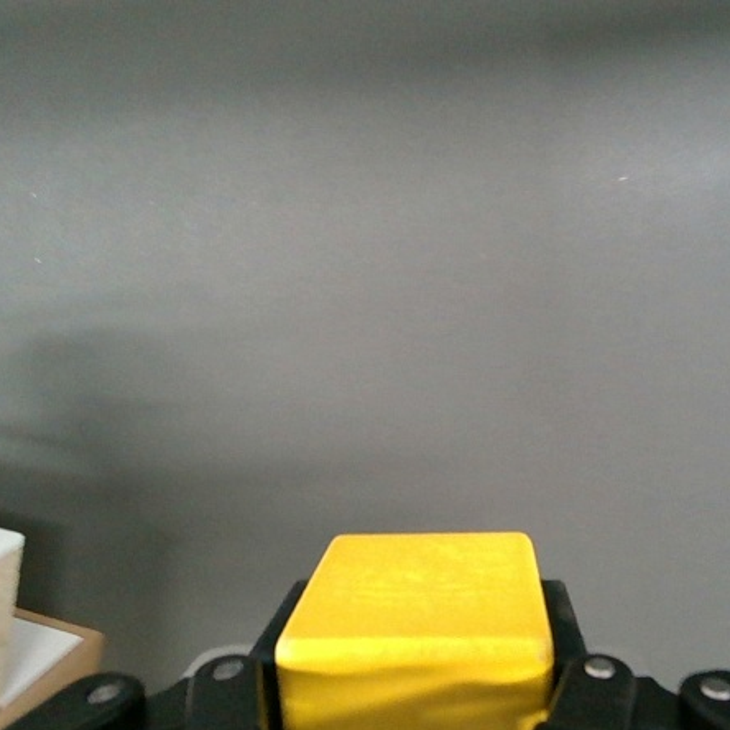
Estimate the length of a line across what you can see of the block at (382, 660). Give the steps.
Actual size ≈ 5.0 cm
Endpoints: (277, 660), (551, 660)
Size in pixels = 551 − 277 = 274 px
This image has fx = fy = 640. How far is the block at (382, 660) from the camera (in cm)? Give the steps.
Depth = focal length × actual size / size in pixels = 640 × 5.0 / 274 = 11.7 cm
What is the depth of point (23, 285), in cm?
56.4
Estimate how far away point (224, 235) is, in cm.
54.5
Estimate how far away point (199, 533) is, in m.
0.60
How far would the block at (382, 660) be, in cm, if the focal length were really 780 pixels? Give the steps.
Depth = focal length × actual size / size in pixels = 780 × 5.0 / 274 = 14.2 cm
